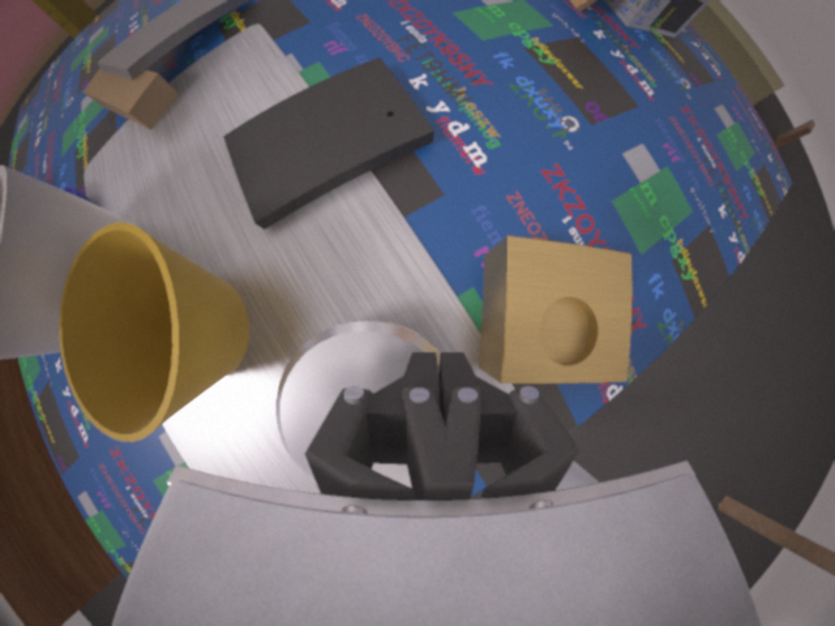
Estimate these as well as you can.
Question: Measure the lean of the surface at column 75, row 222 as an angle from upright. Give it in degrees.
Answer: 1 degree

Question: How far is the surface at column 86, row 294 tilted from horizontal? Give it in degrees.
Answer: 80 degrees

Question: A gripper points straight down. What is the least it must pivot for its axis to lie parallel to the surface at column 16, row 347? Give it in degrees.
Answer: 1 degree

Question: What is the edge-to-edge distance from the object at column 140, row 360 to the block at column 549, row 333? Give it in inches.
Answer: 4.6 inches

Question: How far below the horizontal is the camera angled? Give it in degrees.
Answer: 88 degrees

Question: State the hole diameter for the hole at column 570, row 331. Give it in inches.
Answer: 1.1 inches

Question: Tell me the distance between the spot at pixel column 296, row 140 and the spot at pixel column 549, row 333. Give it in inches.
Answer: 6.4 inches

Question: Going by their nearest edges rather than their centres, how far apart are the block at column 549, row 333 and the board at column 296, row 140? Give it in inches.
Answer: 2.8 inches

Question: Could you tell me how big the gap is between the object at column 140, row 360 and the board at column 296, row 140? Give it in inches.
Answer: 1.3 inches

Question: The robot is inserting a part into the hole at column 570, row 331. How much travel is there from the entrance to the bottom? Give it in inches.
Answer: 0.3 inches

